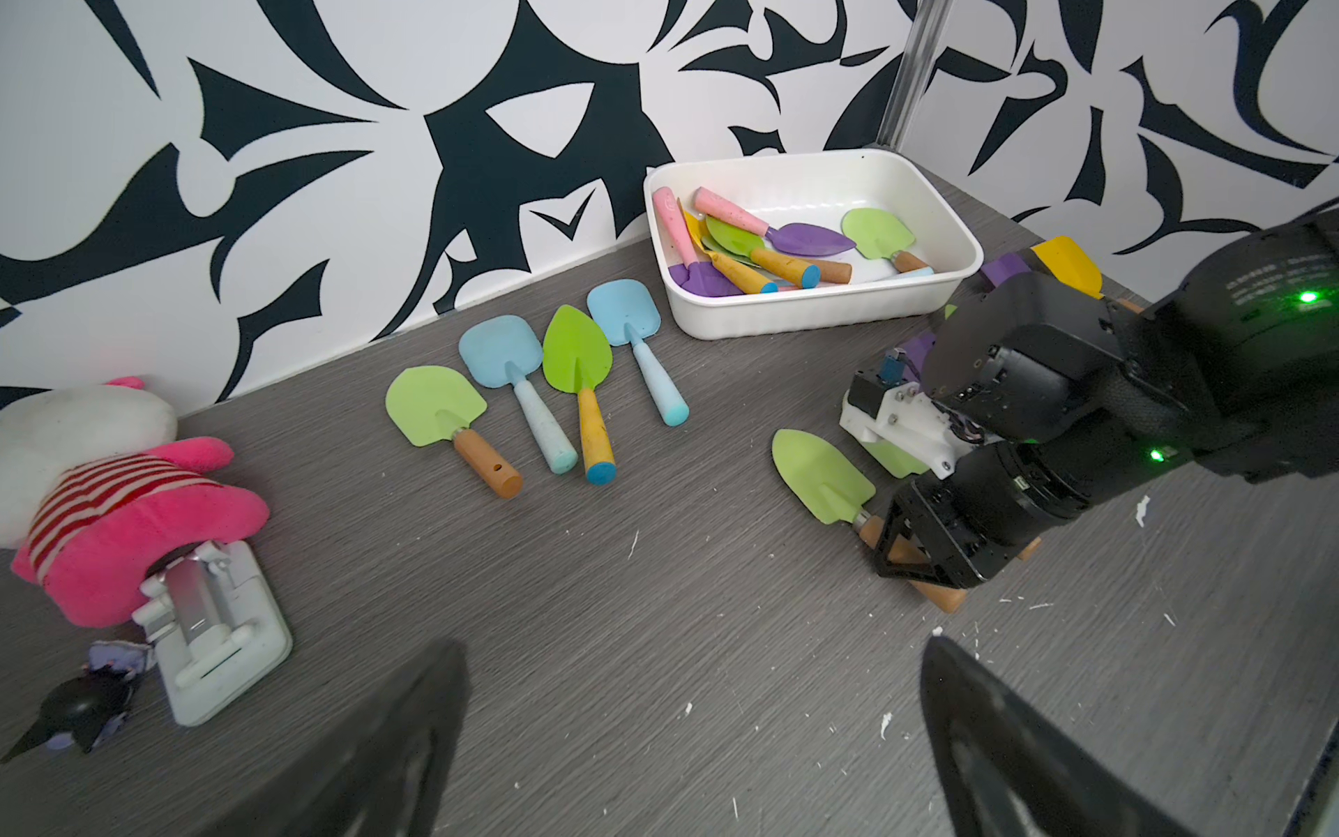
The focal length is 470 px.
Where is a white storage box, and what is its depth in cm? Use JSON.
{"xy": [788, 187], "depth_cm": 63.0}
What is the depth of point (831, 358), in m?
0.506
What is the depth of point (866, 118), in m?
0.786
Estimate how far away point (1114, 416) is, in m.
0.220
